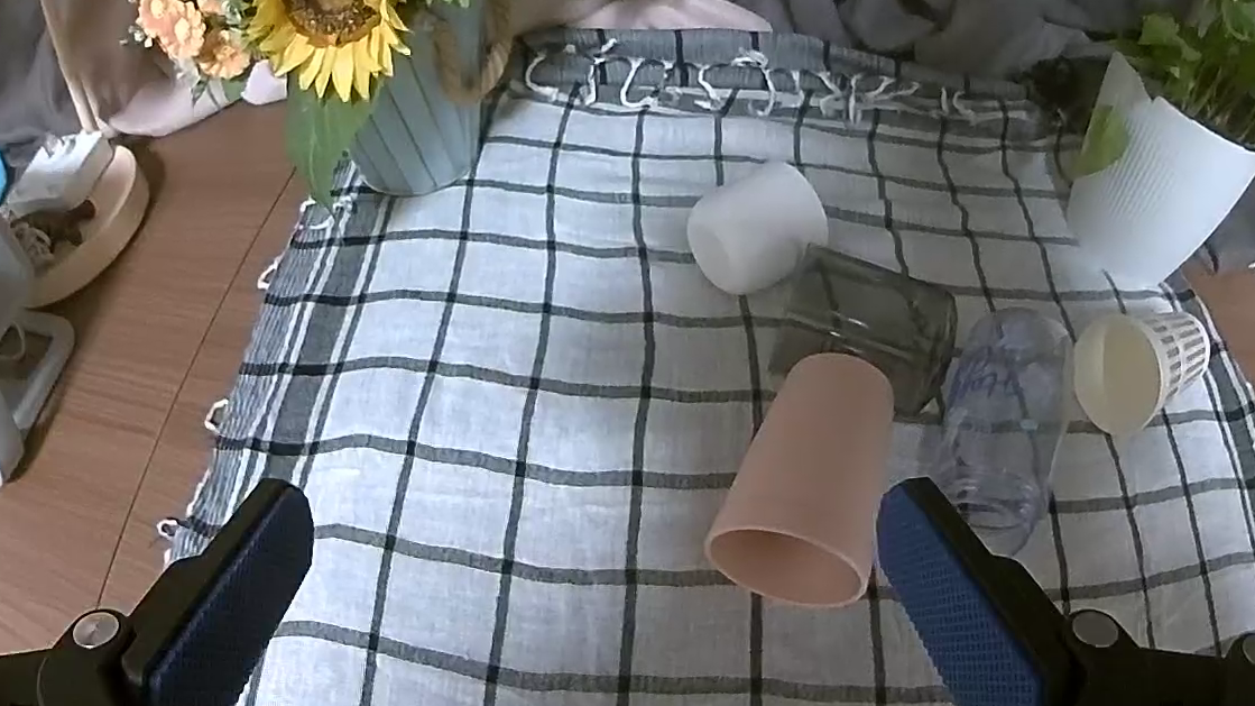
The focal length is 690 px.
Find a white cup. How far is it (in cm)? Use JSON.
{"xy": [755, 229], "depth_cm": 38.2}
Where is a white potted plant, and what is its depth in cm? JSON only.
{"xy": [1175, 156], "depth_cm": 32.0}
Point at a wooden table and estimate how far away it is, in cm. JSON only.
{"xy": [132, 381], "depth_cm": 39.3}
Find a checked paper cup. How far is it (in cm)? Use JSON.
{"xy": [1136, 369], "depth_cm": 30.6}
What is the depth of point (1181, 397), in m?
0.343
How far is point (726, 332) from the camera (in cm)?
40.2
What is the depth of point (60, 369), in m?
0.394
